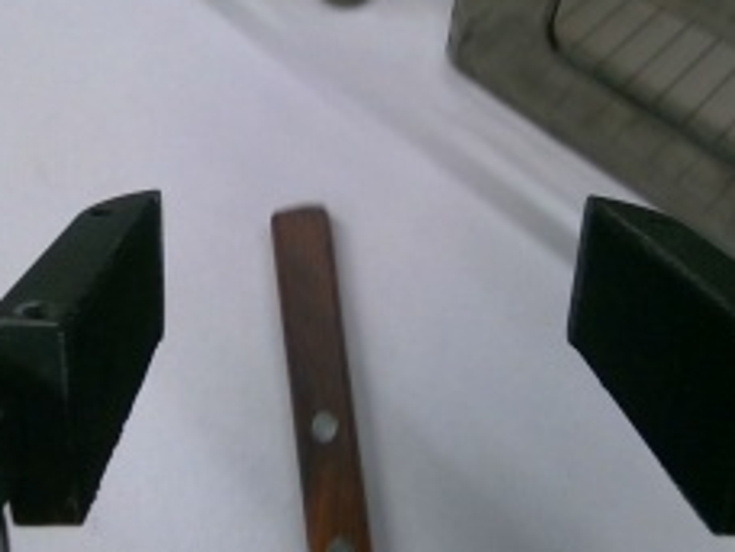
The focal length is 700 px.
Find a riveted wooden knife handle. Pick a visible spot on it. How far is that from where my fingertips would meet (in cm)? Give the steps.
Where the fingertips would meet: at (354, 228), depth ≈ 11.2 cm
Riveted wooden knife handle: at (301, 237), depth ≈ 18.6 cm
Forward = object depth - fingertip depth = 18.6 - 11.2 = 7.4 cm
Right of the fingertips ≈ -0.8 cm
Down from the fingertips ≈ 0.7 cm
Straight-line distance = sqrt(forward^2 + right^2 + down^2) = sqrt(7.4^2 + (-0.8)^2 + 0.7^2) = 7.5 cm
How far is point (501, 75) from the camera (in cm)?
20.9
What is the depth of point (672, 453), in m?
0.080
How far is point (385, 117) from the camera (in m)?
0.218
